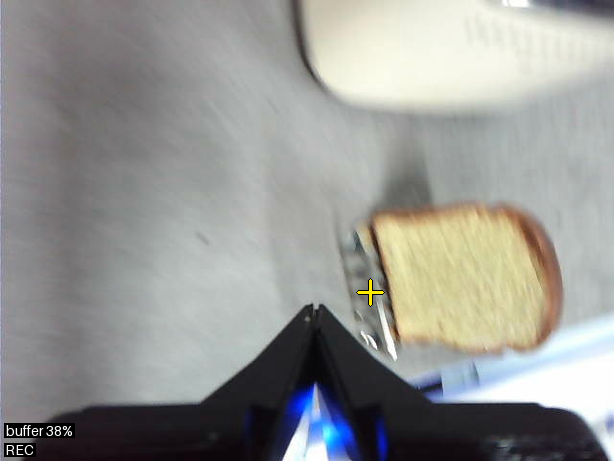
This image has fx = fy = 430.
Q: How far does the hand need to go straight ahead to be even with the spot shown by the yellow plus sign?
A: approximately 20.9 centimetres
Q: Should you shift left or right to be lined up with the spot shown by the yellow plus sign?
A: right
